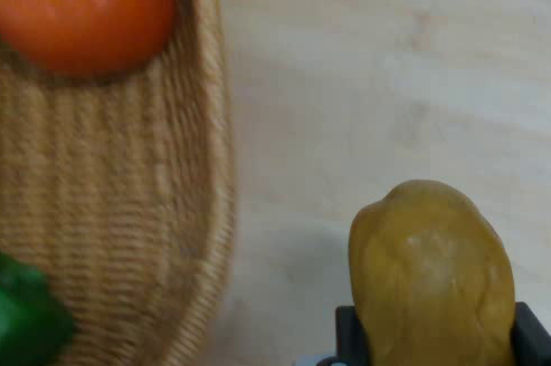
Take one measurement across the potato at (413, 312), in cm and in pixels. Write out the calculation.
Actual span ≈ 4.1 cm
Edges: (357, 312), (514, 312)
Span in pixels = 514 - 357 = 157 px
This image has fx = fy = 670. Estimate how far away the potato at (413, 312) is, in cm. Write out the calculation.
Depth = focal length · actual span / span in pixels = 670 · 4.1 / 157 = 17.5 cm
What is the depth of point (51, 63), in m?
0.313
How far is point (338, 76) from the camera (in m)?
0.340
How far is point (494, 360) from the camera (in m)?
0.173
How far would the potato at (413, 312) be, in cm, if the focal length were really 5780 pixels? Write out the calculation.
Depth = focal length · actual span / span in pixels = 5780 · 4.1 / 157 = 150.9 cm
